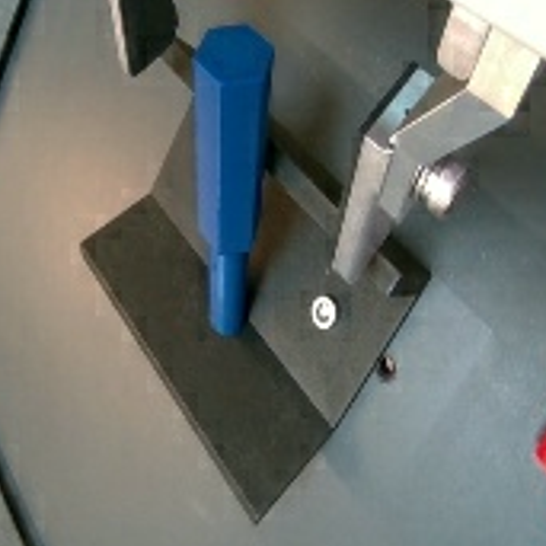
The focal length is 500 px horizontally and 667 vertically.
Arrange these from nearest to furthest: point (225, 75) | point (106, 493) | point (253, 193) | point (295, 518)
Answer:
point (225, 75), point (253, 193), point (295, 518), point (106, 493)

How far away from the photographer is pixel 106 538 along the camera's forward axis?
0.261 m

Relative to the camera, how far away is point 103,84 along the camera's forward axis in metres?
0.265

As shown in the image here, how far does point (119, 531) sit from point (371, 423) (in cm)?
14.3

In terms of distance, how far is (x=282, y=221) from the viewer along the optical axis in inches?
8.19

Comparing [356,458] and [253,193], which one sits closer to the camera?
[253,193]

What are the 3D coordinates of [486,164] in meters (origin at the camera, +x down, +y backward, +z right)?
(-0.029, -0.181, 0.074)

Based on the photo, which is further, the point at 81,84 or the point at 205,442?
the point at 81,84

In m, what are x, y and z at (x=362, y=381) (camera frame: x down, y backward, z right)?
(0.030, -0.193, 0.033)

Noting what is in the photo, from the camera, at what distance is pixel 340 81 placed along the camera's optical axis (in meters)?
0.205

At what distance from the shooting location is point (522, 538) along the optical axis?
0.177 meters

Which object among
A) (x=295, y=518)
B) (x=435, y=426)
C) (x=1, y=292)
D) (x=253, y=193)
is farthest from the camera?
(x=1, y=292)

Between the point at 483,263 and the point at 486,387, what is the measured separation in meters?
0.032

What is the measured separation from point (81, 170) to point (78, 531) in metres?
0.152

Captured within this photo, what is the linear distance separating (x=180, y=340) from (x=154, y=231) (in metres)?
0.046

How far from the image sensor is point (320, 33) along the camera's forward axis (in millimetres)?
208

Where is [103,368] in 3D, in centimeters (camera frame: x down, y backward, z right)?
(3.9, -26.3, -9.2)

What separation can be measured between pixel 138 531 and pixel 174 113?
0.160 m

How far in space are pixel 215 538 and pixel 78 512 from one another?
0.092 meters

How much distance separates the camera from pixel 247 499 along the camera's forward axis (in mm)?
180

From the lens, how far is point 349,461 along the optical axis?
0.664 feet

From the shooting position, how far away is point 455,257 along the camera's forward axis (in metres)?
0.186

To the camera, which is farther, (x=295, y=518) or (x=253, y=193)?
(x=295, y=518)
